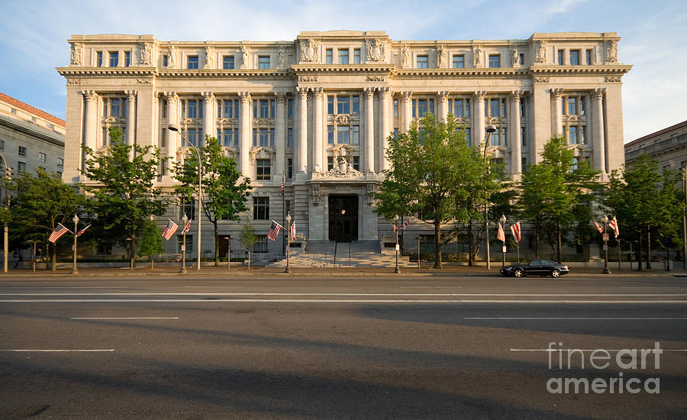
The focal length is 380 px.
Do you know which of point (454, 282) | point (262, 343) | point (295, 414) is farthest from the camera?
point (454, 282)

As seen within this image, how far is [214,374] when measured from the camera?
6.39 m

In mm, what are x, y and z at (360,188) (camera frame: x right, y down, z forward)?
(2013, -2550, 44281)

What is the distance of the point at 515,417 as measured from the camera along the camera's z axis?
4902 millimetres

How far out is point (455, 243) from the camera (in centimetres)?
4531

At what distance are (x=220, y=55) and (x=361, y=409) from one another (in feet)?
169

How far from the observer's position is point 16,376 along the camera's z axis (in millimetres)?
6391

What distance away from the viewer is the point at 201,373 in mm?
6422

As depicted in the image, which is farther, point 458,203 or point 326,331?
point 458,203

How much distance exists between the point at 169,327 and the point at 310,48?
4295 centimetres

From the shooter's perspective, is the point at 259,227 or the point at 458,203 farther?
the point at 259,227

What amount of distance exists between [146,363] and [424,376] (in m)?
5.05

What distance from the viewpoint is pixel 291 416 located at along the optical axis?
194 inches

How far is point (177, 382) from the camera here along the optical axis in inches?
238

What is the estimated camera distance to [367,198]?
145 ft

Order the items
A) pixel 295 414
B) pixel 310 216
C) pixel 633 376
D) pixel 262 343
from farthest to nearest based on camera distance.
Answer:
pixel 310 216, pixel 262 343, pixel 633 376, pixel 295 414

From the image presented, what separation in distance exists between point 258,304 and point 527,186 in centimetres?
3139

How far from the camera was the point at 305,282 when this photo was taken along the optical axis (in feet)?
69.9

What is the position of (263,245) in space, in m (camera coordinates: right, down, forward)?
(-9.70, 4.32, 45.94)

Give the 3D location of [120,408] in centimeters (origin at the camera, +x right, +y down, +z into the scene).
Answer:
(-304, 272, 517)

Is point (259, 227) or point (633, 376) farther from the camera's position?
point (259, 227)

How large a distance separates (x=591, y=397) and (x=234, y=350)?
6258 mm

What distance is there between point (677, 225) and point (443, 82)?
28403 millimetres
